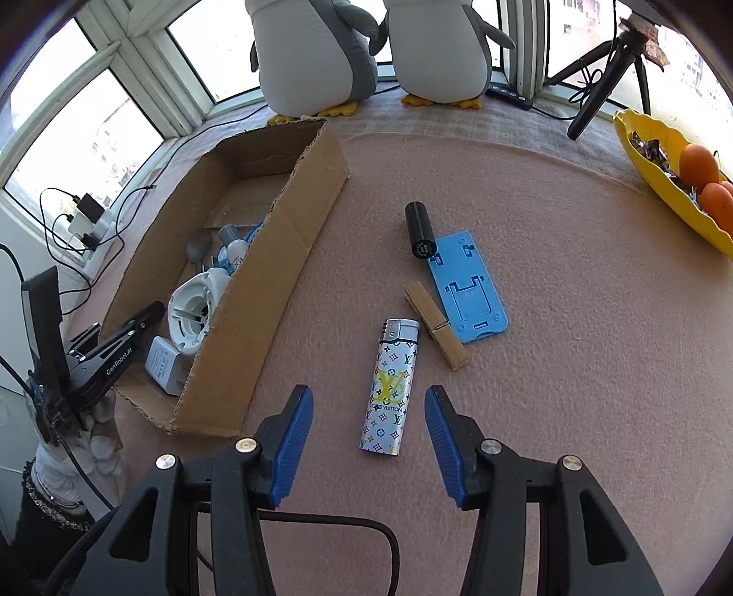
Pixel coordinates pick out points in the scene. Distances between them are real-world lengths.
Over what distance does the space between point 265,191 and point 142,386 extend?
0.224 m

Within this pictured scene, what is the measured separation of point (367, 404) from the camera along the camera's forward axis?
16.7cm

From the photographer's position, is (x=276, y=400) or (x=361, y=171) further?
(x=361, y=171)

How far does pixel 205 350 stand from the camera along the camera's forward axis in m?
0.133

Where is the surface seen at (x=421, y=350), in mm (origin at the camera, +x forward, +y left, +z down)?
(172, -33, 19)

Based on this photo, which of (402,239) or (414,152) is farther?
(414,152)

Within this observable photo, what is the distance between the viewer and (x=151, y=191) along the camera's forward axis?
1.324ft

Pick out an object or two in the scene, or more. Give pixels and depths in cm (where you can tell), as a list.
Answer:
- blue phone stand (467,284): 17.5 cm
- desk (573,321): 15.3 cm
- black cylinder (419,229): 17.7 cm
- wooden clothespin (438,326): 16.3 cm
- patterned lighter (390,390): 15.8 cm
- yellow fruit bowl (651,151)

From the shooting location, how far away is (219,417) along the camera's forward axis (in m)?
0.152

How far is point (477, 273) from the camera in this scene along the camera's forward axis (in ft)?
0.577

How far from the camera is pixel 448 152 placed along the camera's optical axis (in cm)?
23.5

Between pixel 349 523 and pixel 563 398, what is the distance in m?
0.150

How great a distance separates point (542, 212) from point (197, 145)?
24.30 inches

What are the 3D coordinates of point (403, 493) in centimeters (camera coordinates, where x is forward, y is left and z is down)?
(14.1, -2.1, 10.1)

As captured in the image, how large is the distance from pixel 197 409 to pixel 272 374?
0.212 ft

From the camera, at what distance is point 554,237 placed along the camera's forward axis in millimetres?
177

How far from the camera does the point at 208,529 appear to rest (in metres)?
0.151

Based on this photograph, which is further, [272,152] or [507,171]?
[272,152]
